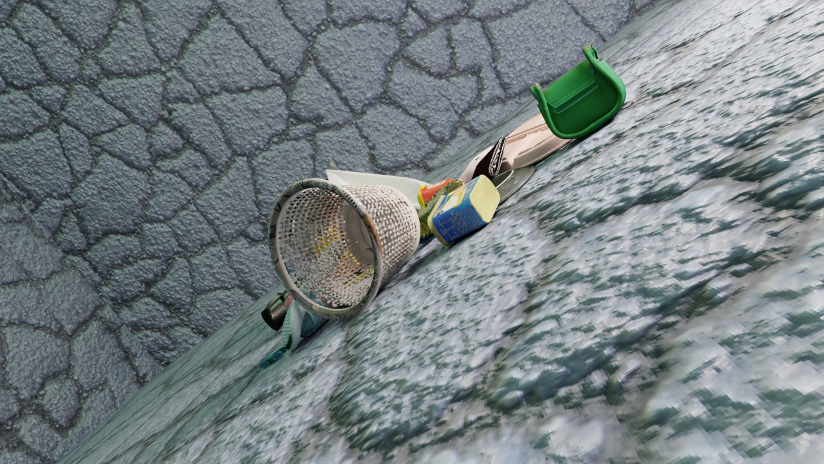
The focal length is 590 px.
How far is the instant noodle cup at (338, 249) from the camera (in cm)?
136.7
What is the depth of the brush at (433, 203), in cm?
109.6
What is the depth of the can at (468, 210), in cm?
90.9
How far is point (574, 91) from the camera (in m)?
0.926
